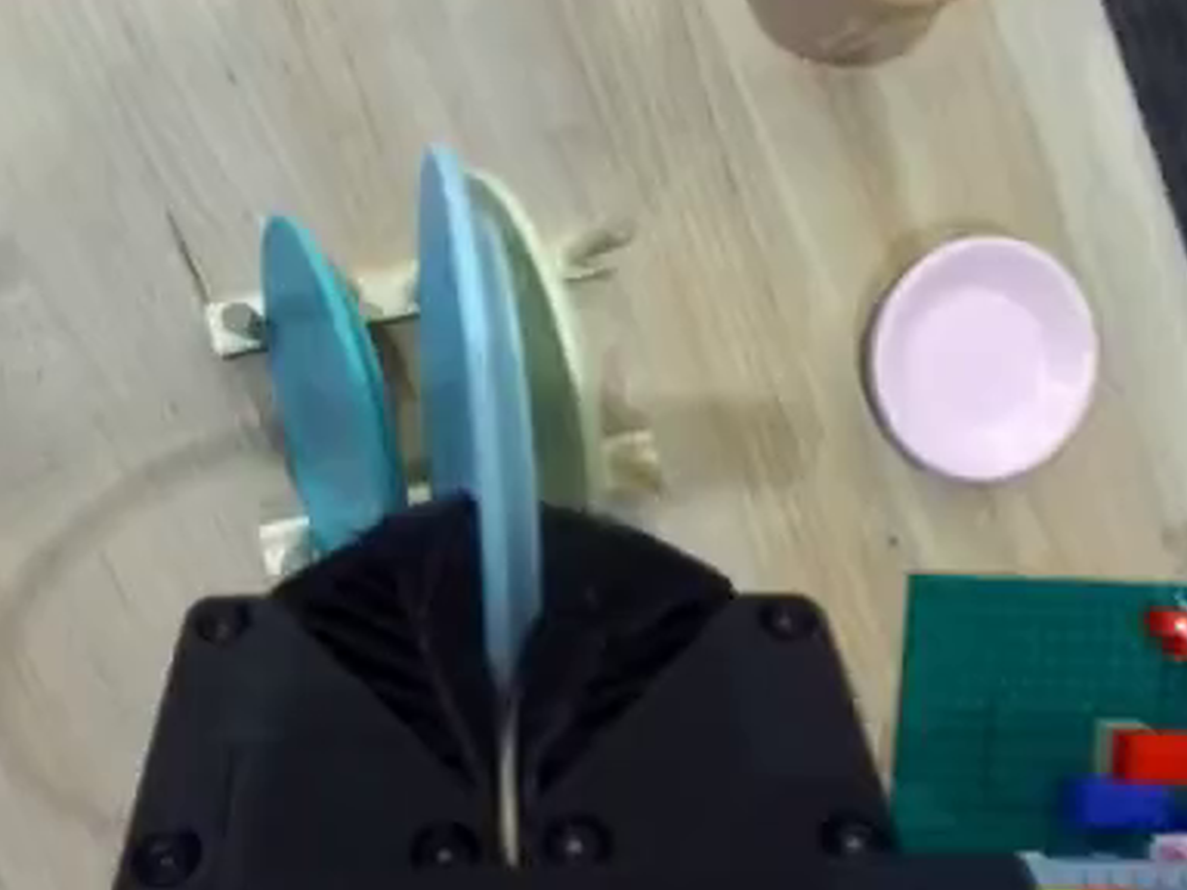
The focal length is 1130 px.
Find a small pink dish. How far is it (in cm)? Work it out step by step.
Pixel: (981, 344)
Edge pixels: (982, 239), (982, 480)
Apparent span = 480 - 239 = 241 px
Actual span ≈ 7.9 cm
Distance from the camera = focal length * actual span / apparent span = 1130 * 7.9 / 241 = 37.0 cm
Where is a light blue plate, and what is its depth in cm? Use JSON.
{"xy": [329, 381], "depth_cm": 26.3}
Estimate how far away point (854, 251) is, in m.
0.378
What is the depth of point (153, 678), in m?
0.353
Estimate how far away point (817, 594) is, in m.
0.384
